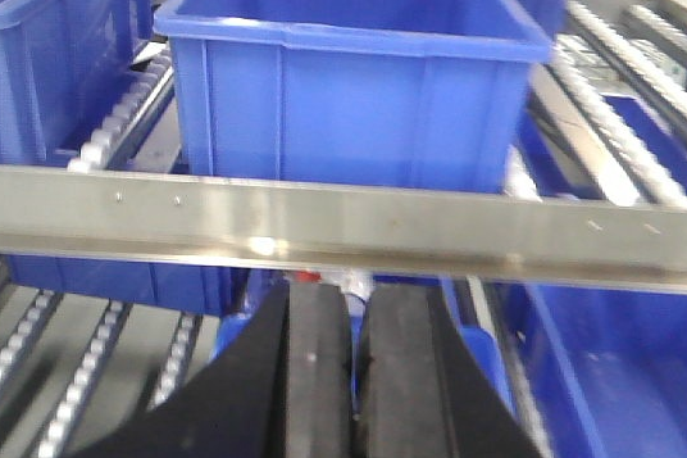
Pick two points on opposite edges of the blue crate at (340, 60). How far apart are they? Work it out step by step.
True size ~ 31.7 cm
Opposite edges: (174, 50), (527, 72)
Size in the image = sqrt((527 - 174)**2 + (72 - 50)**2) = 354 px
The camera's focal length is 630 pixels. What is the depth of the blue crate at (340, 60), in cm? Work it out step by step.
Distance = focal length * true size / size in the image = 630 * 31.7 / 354 = 56.4 cm
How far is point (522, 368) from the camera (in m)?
1.169
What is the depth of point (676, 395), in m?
1.181
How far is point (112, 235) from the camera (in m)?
0.627
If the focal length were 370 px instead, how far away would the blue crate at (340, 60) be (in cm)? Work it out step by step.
Distance = focal length * true size / size in the image = 370 * 31.7 / 354 = 33.1 cm
